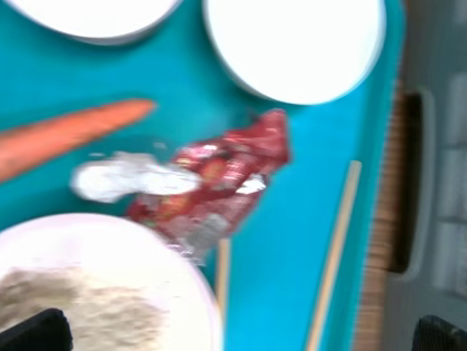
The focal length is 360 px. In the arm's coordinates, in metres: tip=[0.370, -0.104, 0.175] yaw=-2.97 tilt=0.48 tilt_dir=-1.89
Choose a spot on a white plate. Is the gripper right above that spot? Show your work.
White plate: at (299, 46)
Where the gripper would land: (187, 245)
Gap right in the image ~ 0.069 m
Gap up in the image ~ 0.128 m
Image right, in the arm's axes = (cos(yaw), sin(yaw)) = (cos(-2.97), sin(-2.97)) = (-0.985, -0.171)
Image up, in the arm's axes = (-sin(yaw), cos(yaw)) = (0.171, -0.985)
Move = gap right * image right + gap up * image up = 0.069 * (-0.985, -0.171) + 0.128 * (0.171, -0.985) = (-0.046, -0.138) m
New position = tip + move = (0.370, -0.104) + (-0.046, -0.138) = (0.324, -0.242) m
Distance to move = sqrt((-0.046)**2 + (-0.138)**2) = 0.145 m
Lined up (within 0.02 m)? 0.145 >= 0.02, so no
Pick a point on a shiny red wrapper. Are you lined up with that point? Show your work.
Shiny red wrapper: at (237, 159)
Where the gripper would land: (187, 245)
Gap right in the image ~ 0.034 m
Gap up in the image ~ 0.056 m
Image right, in the arm's axes = (cos(yaw), sin(yaw)) = (cos(-2.97), sin(-2.97)) = (-0.985, -0.171)
Image up, in the arm's axes = (-sin(yaw), cos(yaw)) = (0.171, -0.985)
Move = gap right * image right + gap up * image up = 0.034 * (-0.985, -0.171) + 0.056 * (0.171, -0.985) = (-0.024, -0.061) m
New position = tip + move = (0.370, -0.104) + (-0.024, -0.061) = (0.346, -0.165) m
Distance to move = sqrt((-0.024)**2 + (-0.061)**2) = 0.066 m
Lined up (within 0.02 m)? 0.066 >= 0.02, so no
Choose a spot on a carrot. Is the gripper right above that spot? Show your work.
Carrot: at (8, 152)
Where the gripper would land: (187, 245)
Gap right in the image ~ -0.107 m
Gap up in the image ~ 0.057 m
Image right, in the arm's axes = (cos(yaw), sin(yaw)) = (cos(-2.97), sin(-2.97)) = (-0.985, -0.171)
Image up, in the arm's axes = (-sin(yaw), cos(yaw)) = (0.171, -0.985)
Move = gap right * image right + gap up * image up = -0.107 * (-0.985, -0.171) + 0.057 * (0.171, -0.985) = (0.115, -0.038) m
New position = tip + move = (0.370, -0.104) + (0.115, -0.038) = (0.485, -0.142) m
Distance to move = sqrt(0.115**2 + (-0.038)**2) = 0.121 m
Lined up (within 0.02 m)? 0.121 >= 0.02, so no
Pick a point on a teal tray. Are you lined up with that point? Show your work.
Teal tray: at (30, 76)
Where the gripper would land: (187, 245)
Gap right in the image ~ -0.102 m
Gap up in the image ~ 0.110 m
Image right, in the arm's axes = (cos(yaw), sin(yaw)) = (cos(-2.97), sin(-2.97)) = (-0.985, -0.171)
Image up, in the arm's axes = (-sin(yaw), cos(yaw)) = (0.171, -0.985)
Move = gap right * image right + gap up * image up = -0.102 * (-0.985, -0.171) + 0.110 * (0.171, -0.985) = (0.119, -0.091) m
New position = tip + move = (0.370, -0.104) + (0.119, -0.091) = (0.489, -0.195) m
Distance to move = sqrt(0.119**2 + (-0.091)**2) = 0.150 m
Lined up (within 0.02 m)? 0.150 >= 0.02, so no
